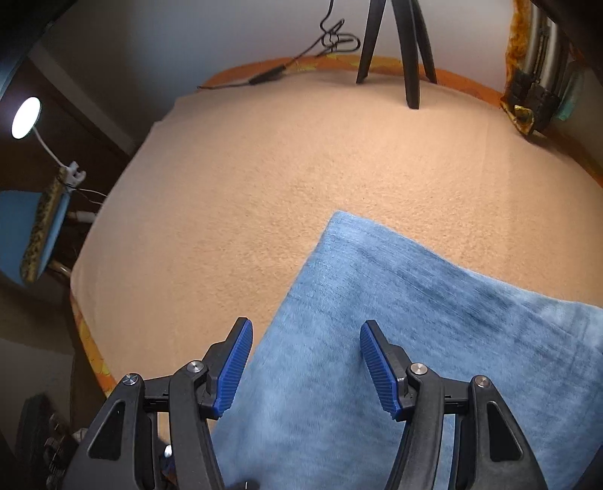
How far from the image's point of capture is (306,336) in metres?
0.12

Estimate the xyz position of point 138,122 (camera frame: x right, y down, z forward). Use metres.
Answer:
(-0.861, -0.711, 0.811)

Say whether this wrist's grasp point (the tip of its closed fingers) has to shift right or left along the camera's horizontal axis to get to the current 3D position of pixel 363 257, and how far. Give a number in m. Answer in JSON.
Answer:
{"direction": "right", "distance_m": 0.033}

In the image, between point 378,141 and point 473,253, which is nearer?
point 473,253

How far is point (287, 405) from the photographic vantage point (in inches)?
4.15

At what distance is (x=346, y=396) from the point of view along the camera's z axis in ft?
0.34

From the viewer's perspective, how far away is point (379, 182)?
0.517ft

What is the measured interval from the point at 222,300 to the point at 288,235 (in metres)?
0.07

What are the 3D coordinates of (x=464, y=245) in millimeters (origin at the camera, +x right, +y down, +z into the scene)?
(106, -9, 127)

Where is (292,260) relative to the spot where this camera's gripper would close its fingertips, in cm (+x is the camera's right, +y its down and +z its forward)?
(-0.9, -3.6, 2.7)

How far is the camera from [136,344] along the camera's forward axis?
0.566 feet

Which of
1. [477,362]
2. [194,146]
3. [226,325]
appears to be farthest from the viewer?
[194,146]

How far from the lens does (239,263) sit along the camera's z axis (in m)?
0.17

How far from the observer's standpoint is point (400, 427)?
3.45 inches

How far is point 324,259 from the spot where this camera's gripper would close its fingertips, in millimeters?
39

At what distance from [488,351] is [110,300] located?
1.164 ft

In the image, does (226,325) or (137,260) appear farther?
(137,260)

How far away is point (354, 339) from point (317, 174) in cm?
12.5

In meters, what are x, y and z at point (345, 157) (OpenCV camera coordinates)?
(0.034, -0.083, 0.173)

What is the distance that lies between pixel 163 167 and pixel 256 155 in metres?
0.15

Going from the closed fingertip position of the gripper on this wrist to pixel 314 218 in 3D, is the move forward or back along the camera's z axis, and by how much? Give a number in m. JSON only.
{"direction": "forward", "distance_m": 0.033}

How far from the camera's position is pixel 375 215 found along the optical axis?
150 mm

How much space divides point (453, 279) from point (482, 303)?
0.075 feet

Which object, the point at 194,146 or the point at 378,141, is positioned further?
the point at 194,146

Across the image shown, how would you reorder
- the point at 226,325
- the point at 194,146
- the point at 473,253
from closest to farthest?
the point at 473,253
the point at 226,325
the point at 194,146

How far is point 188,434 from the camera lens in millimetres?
39

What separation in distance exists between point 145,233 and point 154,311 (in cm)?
9.7
